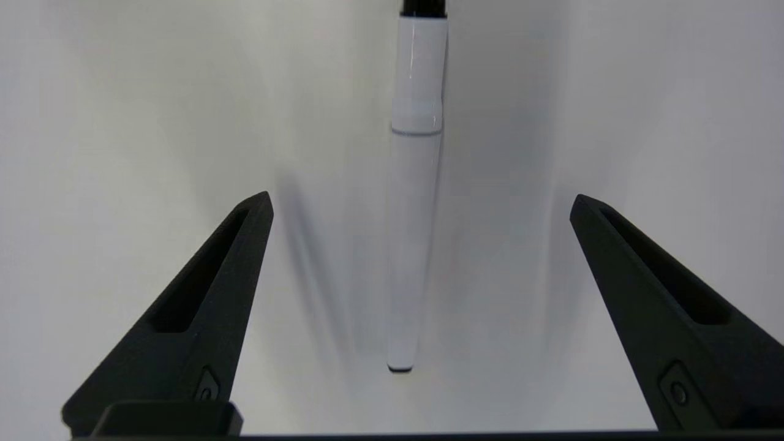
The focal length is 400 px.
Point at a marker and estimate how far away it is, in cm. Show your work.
Location: (414, 245)
Edges: (390, 184), (437, 186)
Apparent size = √((437 − 390)² + (186 − 184)²) = 47 px
Actual size ≈ 1.7 cm
Distance from the camera = focal length × actual size ÷ apparent size = 400 × 1.7 ÷ 47 = 14.5 cm
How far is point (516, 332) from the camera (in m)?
0.19
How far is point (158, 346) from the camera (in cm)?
6.9
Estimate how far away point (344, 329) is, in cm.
19.3
